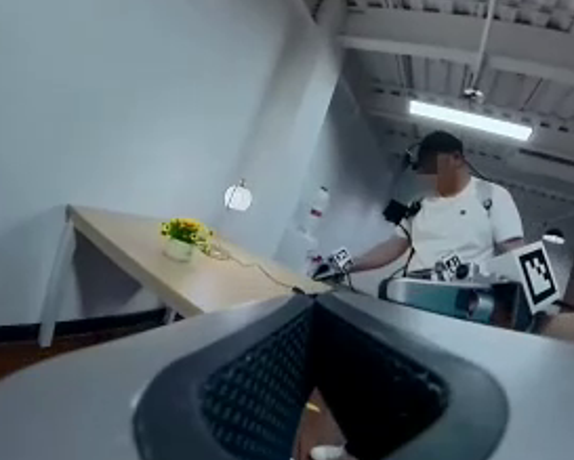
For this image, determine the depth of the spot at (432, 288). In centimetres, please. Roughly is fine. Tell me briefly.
Relative to the camera, the spot at (432, 288) sits at a depth of 27 centimetres.

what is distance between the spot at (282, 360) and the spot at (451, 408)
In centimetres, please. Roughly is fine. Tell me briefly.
The distance from the spot at (282, 360) to the spot at (451, 408) is 5 centimetres.

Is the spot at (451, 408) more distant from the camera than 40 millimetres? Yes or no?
yes

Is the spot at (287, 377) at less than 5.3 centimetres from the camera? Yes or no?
no

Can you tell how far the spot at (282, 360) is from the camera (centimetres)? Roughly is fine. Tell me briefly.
In camera coordinates, the spot at (282, 360) has a depth of 10 centimetres.

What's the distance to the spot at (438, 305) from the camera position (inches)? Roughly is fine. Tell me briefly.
The depth of the spot at (438, 305) is 11 inches.

